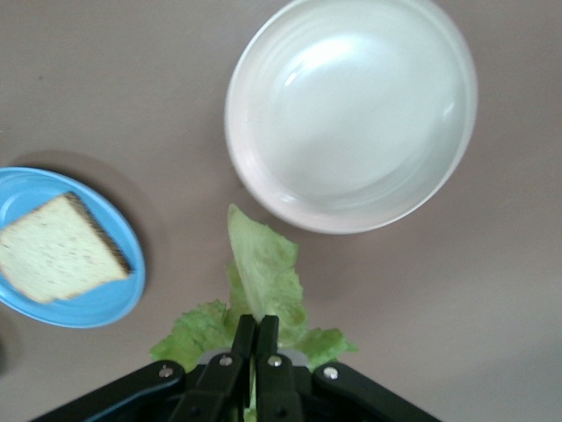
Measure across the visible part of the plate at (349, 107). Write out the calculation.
Actual span ≈ 20.4 cm
Edges: (225, 116), (475, 116)
Span in the image = 475 - 225 = 250 px
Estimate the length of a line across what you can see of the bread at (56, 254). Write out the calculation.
Actual span ≈ 10.5 cm
Edges: (31, 211), (79, 293)
Span in the image = √((79 - 31)² + (293 - 211)²) = 95 px
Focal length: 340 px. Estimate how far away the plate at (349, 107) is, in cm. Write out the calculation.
Depth = focal length · actual span / span in the image = 340 · 20.4 / 250 = 27.7 cm
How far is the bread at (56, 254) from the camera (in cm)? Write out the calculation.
Depth = focal length · actual span / span in the image = 340 · 10.5 / 95 = 37.6 cm
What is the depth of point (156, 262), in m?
0.381
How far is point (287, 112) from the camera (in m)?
0.294
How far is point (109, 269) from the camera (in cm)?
36.5
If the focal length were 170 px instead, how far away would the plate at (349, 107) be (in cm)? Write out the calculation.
Depth = focal length · actual span / span in the image = 170 · 20.4 / 250 = 13.9 cm
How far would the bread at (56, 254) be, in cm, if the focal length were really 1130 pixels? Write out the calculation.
Depth = focal length · actual span / span in the image = 1130 · 10.5 / 95 = 124.9 cm
